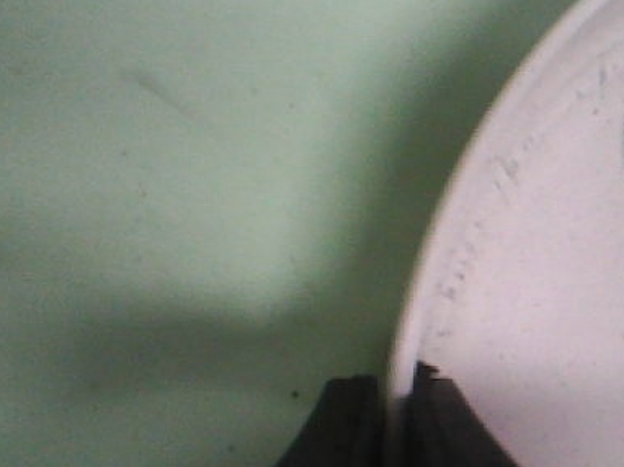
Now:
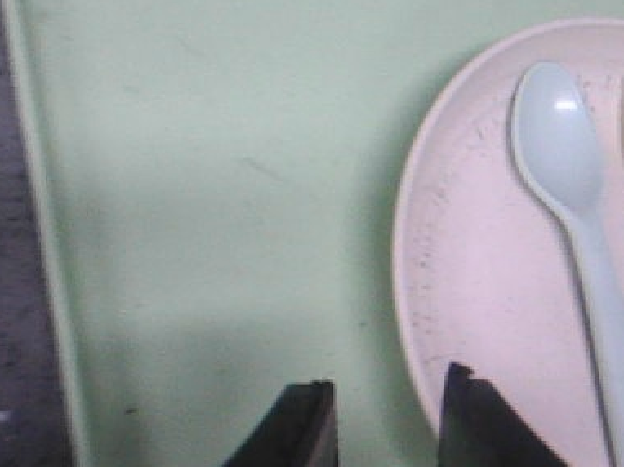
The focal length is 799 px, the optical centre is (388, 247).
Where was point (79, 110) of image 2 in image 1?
out of view
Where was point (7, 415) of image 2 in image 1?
out of view
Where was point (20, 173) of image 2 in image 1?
out of view
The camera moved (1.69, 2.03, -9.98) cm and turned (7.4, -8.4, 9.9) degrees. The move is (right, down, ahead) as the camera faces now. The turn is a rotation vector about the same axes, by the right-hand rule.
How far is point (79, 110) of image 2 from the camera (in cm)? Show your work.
Match in image 1: out of view, so can't triangulate
Estimated depth ≈ 22.1 cm
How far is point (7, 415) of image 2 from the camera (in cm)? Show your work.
Match in image 1: out of view, so can't triangulate
Estimated depth ≈ 19.2 cm
